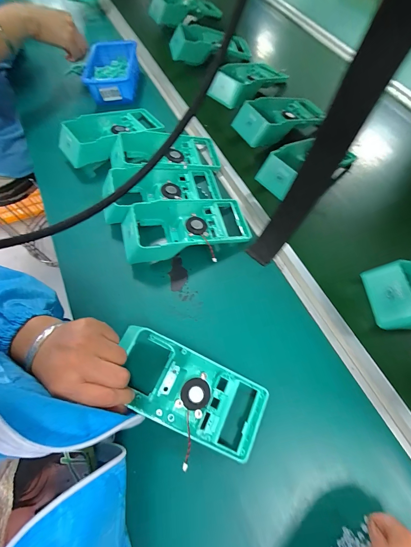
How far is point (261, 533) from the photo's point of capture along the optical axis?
0.878 ft

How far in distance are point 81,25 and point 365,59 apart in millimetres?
975

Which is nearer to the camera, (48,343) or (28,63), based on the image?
(48,343)

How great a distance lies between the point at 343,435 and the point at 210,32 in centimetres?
78.8

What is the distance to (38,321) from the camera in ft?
0.911

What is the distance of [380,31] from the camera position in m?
0.120

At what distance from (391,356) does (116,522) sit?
1.160 feet

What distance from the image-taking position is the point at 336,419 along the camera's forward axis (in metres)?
0.297

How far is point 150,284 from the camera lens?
14.88 inches

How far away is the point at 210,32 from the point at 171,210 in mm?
473

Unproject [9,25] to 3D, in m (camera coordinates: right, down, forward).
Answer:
(-0.415, -0.527, 0.539)

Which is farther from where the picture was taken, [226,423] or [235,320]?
[235,320]

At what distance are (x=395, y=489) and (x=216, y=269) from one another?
0.312 metres

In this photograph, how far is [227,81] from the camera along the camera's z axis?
1.667ft

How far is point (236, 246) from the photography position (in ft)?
1.299

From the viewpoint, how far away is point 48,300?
312 mm

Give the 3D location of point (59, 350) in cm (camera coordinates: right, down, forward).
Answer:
(-14.0, 7.4, 24.2)

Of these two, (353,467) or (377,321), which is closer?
(353,467)

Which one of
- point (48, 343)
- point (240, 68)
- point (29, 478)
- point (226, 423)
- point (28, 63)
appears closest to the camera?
point (29, 478)

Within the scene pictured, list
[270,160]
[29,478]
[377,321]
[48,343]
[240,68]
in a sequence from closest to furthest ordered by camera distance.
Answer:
[29,478] → [48,343] → [377,321] → [270,160] → [240,68]

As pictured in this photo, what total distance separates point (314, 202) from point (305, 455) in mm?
280

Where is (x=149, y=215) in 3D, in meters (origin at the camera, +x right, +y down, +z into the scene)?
(-0.089, -0.093, 0.402)

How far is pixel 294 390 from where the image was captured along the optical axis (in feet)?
1.032
